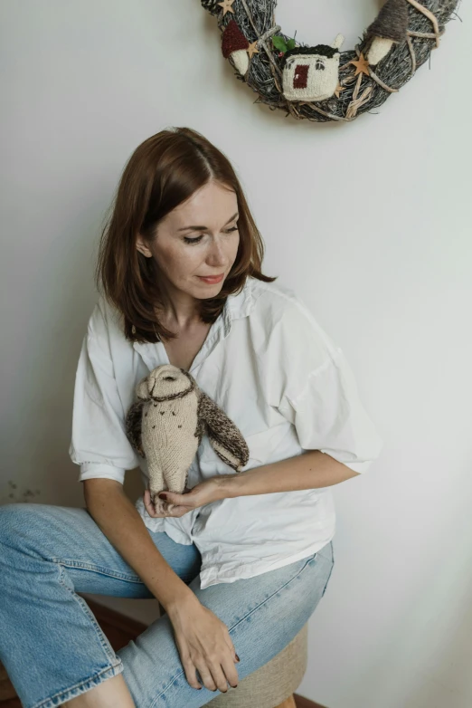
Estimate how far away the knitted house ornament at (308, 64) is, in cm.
99.5
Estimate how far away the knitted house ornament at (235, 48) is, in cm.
105.9
